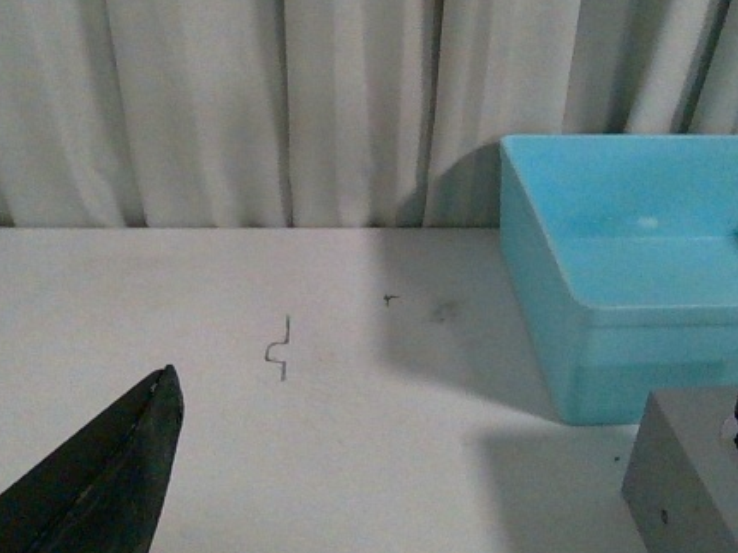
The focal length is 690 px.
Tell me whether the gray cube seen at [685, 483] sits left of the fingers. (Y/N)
N
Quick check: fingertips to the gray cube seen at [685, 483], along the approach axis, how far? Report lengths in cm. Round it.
14
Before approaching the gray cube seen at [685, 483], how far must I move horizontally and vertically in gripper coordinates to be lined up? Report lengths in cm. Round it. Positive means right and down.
(13, 19)
